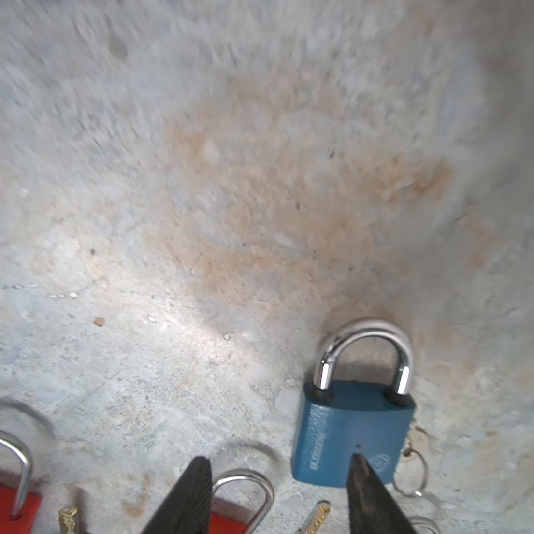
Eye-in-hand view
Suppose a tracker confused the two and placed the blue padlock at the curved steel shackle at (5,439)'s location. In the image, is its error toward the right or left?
left
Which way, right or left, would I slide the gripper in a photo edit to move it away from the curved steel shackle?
right
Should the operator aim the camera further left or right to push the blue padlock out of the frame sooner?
left
